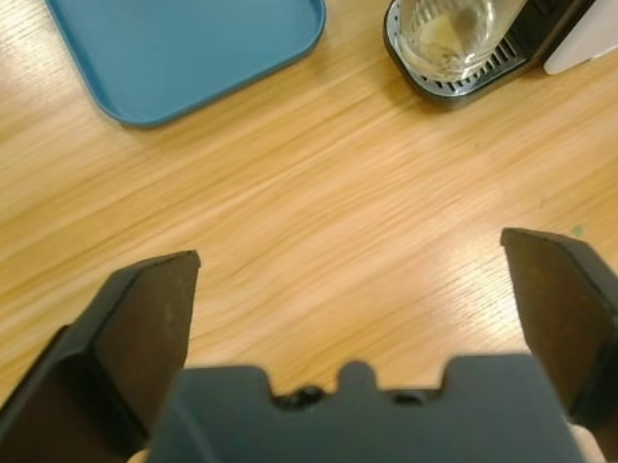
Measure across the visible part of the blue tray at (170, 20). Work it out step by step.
Real size ~ 18.2 cm
Opposite edges: (60, 30), (321, 30)
Apparent size = 321 - 60 = 261 px
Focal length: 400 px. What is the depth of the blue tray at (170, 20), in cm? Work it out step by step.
Distance = focal length * real size / apparent size = 400 * 18.2 / 261 = 27.9 cm
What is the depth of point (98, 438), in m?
0.08
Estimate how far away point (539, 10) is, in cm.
23.5
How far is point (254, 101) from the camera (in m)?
0.28
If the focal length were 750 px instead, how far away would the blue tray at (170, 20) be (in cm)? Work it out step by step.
Distance = focal length * real size / apparent size = 750 * 18.2 / 261 = 52.3 cm
